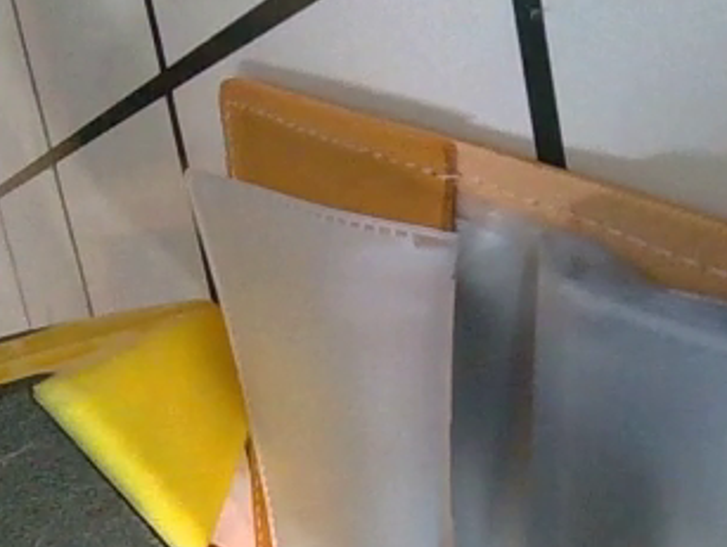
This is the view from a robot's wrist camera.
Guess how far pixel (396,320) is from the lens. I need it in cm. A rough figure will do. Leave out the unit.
11
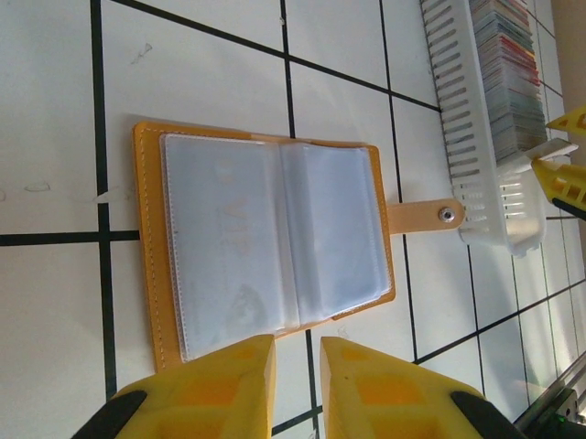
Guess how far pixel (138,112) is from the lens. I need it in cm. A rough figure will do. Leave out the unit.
15
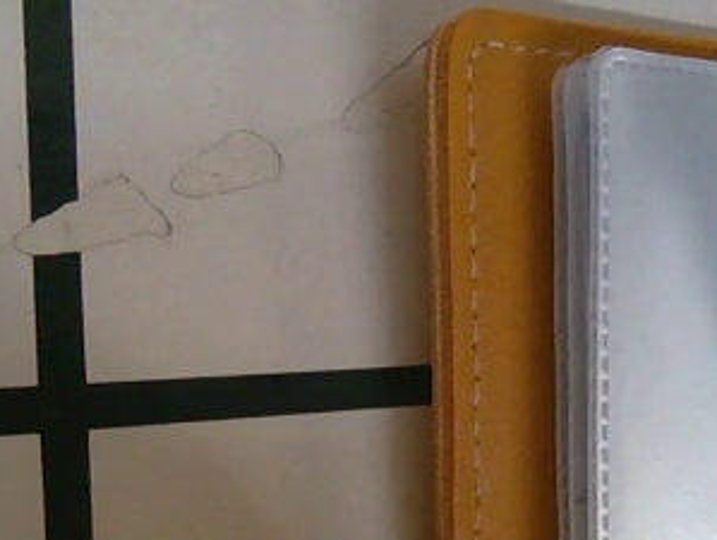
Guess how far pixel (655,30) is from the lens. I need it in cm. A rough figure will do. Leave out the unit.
11
